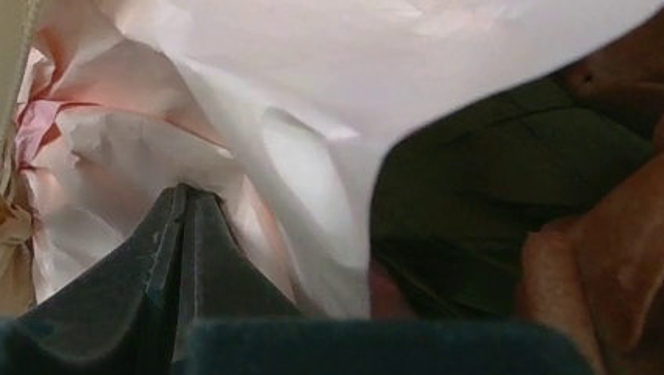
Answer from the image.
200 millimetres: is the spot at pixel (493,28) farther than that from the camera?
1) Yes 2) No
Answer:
2)
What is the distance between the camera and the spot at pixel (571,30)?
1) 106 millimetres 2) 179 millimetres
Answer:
1)
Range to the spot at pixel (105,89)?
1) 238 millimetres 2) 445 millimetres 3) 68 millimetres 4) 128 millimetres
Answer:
4)
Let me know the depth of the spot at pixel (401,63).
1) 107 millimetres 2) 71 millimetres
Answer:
1)
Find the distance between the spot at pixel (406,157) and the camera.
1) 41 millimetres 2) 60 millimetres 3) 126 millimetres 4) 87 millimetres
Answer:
3)
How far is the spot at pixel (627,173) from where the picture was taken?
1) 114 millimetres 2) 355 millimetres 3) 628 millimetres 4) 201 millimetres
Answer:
1)
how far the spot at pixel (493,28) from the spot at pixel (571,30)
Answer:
11 millimetres
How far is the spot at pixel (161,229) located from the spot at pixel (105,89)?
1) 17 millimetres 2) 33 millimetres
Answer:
2)
